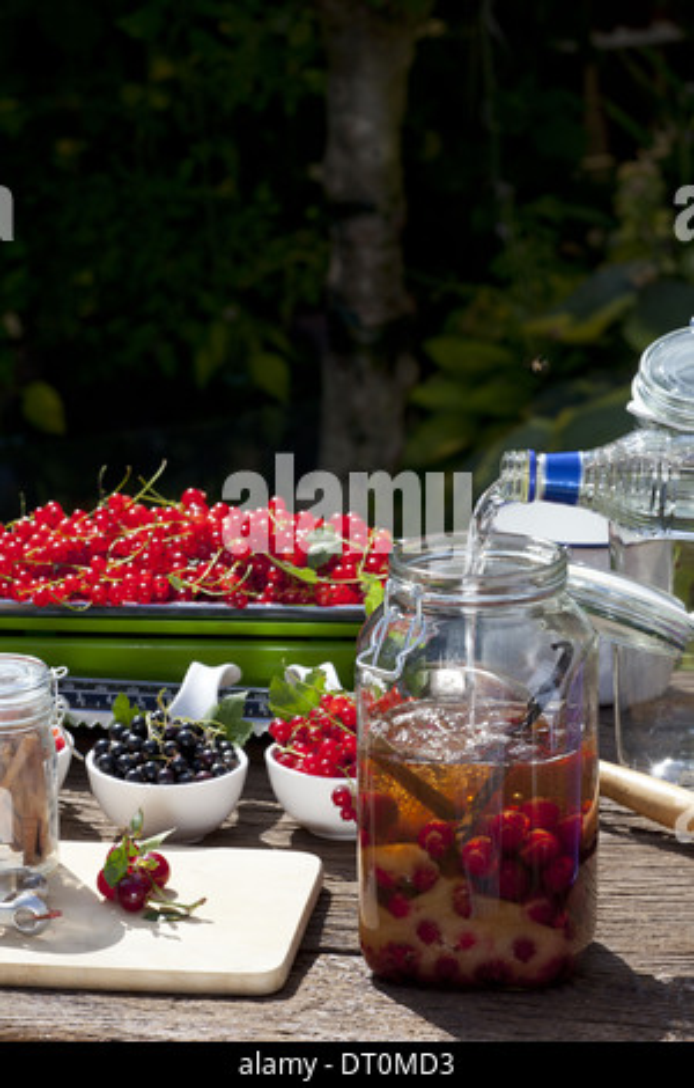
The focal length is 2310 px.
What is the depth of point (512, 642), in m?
1.28
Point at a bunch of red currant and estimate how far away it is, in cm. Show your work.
Location: (322, 744)
Edge pixels: (308, 711), (352, 818)
Apparent size = sqrt((352 - 308)^2 + (818 - 711)^2) = 116 px
Physical size: about 7.3 cm
Distance from the camera = focal length * physical size / apparent size = 2310 * 7.3 / 116 = 145.4 cm
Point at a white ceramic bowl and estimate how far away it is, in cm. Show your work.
Location: (170, 802)
Edge pixels: (96, 797), (237, 802)
Apparent size = sqrt((237 - 96)^2 + (802 - 797)^2) = 141 px
Physical size: about 8.8 cm
Distance from the camera = focal length * physical size / apparent size = 2310 * 8.8 / 141 = 144.2 cm
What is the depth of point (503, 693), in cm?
128.4
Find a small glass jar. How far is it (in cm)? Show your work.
Location: (477, 767)
Edge pixels: (473, 984), (491, 535)
Apparent size = sqrt((491 - 473)^2 + (984 - 535)^2) = 449 px
Physical size: about 24.7 cm
Distance from the camera = focal length * physical size / apparent size = 2310 * 24.7 / 449 = 127.1 cm
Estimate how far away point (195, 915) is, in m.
1.35
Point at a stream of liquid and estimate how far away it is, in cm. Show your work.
Location: (475, 572)
Edge pixels: (468, 723), (486, 489)
Apparent size = sqrt((486 - 468)^2 + (723 - 489)^2) = 235 px
Physical size: about 13.6 cm
Distance from the camera = focal length * physical size / apparent size = 2310 * 13.6 / 235 = 133.7 cm
